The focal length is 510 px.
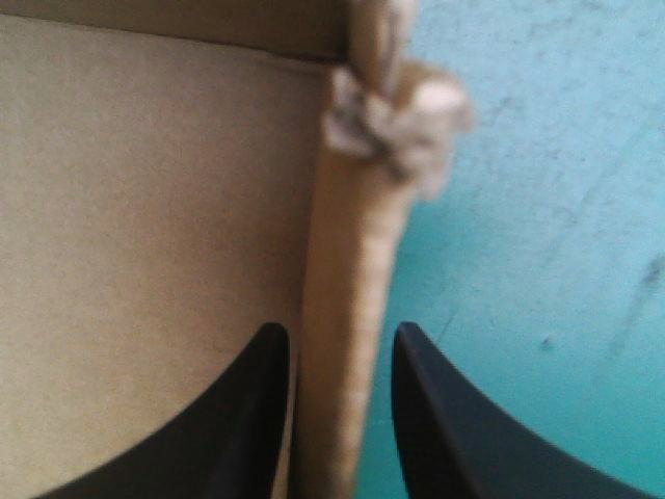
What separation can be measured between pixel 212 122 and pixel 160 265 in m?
0.048

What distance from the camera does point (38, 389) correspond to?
175 mm

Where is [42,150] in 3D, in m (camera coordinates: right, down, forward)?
(-0.085, -0.022, 0.153)

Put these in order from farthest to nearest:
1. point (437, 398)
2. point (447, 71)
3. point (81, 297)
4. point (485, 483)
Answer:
point (81, 297)
point (447, 71)
point (437, 398)
point (485, 483)

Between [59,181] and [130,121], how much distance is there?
0.029m

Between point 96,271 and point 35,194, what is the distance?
1.14 inches

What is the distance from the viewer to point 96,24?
14.2 centimetres

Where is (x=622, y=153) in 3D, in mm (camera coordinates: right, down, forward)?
(82, -20, 146)

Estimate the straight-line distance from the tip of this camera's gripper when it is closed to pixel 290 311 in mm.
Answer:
44

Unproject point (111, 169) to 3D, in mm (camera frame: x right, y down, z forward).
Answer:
(-65, -16, 154)

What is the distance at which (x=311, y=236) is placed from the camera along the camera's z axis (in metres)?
0.152

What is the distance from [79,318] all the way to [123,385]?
27 mm

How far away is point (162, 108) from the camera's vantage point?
0.148m

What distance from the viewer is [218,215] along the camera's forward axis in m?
0.156

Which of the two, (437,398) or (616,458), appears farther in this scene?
(616,458)

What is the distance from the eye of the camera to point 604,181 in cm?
14.8

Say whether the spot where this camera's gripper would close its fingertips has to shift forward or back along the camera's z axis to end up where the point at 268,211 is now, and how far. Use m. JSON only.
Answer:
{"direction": "forward", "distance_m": 0.033}

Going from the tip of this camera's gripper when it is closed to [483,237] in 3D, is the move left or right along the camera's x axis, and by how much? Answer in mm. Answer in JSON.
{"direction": "right", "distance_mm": 44}

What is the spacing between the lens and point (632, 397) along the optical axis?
0.548ft

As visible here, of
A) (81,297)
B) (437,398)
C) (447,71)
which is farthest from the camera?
(81,297)

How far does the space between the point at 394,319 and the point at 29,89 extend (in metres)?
0.128

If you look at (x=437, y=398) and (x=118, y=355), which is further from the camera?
(x=118, y=355)

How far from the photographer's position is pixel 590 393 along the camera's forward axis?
167mm

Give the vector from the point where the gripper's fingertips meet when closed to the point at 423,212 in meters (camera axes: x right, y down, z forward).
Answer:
(0.026, -0.036, 0.031)

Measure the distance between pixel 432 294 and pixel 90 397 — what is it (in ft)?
0.392

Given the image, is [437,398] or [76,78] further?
[76,78]

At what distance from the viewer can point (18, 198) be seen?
0.158 metres
